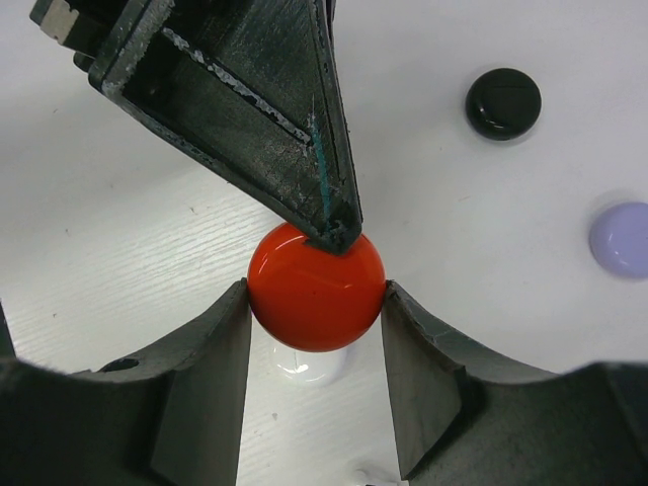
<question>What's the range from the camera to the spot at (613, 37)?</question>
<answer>Close to 28.1 cm.</answer>
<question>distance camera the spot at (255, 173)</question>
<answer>About 11.6 cm.</answer>
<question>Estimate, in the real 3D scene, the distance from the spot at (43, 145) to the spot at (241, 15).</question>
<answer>That's roughly 25.9 cm.</answer>
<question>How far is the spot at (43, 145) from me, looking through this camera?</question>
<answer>Somewhere near 28.6 cm.</answer>
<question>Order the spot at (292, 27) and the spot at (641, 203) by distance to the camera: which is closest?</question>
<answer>The spot at (292, 27) is closer.</answer>
